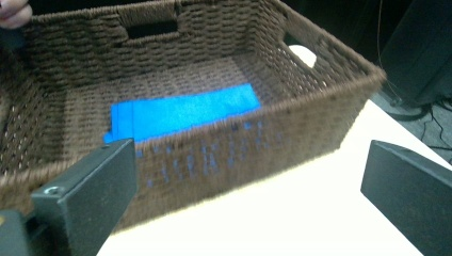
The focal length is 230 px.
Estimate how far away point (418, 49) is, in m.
1.253
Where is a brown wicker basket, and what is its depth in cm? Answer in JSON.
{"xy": [319, 100], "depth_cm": 21.1}
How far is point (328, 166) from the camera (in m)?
0.305
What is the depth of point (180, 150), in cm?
18.8
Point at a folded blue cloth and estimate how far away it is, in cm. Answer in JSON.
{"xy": [183, 113], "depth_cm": 33.3}
